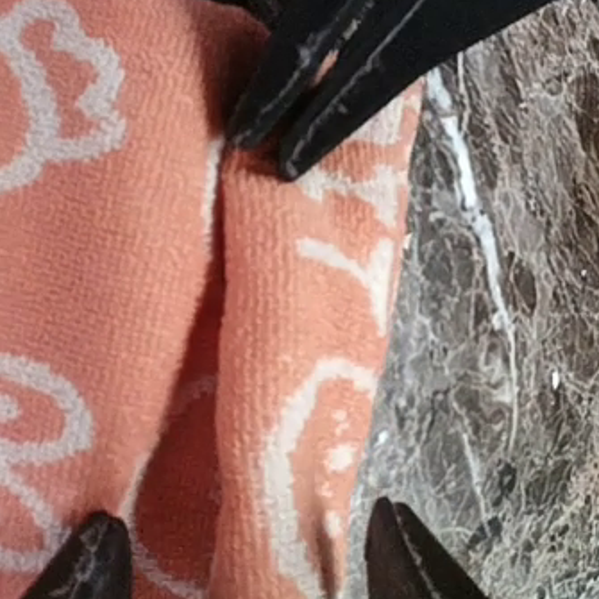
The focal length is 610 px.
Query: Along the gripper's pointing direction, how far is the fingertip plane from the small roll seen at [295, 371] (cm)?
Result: 1.5 cm.
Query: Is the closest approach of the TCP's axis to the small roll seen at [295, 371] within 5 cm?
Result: Yes.
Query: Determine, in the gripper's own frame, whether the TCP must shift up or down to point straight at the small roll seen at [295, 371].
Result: Up.
